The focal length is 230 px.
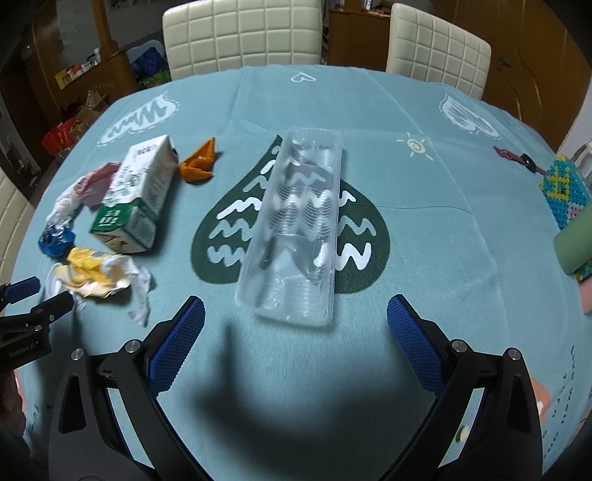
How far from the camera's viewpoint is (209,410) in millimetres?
103

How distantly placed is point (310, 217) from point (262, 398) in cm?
13.1

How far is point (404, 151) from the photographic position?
0.22 m

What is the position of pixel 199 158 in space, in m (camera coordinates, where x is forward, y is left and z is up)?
(0.198, 0.093, 0.077)

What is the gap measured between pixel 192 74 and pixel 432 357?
2.213ft

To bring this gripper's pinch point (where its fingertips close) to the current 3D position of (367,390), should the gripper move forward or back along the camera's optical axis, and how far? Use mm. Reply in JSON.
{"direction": "back", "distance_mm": 18}

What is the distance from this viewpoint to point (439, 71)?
446mm

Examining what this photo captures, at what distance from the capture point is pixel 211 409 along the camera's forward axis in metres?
0.10

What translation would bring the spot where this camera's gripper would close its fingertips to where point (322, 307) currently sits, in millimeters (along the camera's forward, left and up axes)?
(10, -16, -8)

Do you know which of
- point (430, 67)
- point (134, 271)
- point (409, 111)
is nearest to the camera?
point (134, 271)

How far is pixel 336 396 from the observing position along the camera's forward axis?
110 millimetres

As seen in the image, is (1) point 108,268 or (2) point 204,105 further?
(2) point 204,105

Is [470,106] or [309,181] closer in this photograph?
[309,181]

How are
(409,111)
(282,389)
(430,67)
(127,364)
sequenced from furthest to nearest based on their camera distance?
1. (430,67)
2. (409,111)
3. (282,389)
4. (127,364)

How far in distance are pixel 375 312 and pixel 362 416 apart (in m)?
0.07

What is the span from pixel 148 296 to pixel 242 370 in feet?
0.29

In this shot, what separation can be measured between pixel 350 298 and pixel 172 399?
0.452ft

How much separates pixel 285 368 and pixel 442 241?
0.15 metres

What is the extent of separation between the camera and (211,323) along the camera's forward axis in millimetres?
132

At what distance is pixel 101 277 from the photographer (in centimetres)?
12.6

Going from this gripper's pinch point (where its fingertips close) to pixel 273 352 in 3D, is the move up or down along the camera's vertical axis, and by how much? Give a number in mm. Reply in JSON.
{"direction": "down", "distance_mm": 33}

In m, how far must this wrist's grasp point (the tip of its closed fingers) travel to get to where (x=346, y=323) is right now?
0.04

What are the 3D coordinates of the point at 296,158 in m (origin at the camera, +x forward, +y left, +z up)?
(0.209, -0.001, 0.076)

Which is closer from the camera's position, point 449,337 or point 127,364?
point 127,364

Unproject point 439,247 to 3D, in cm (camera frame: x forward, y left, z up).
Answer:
(16.0, -11.8, -0.8)

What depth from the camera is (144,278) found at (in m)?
0.14

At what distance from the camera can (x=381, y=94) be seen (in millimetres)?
299
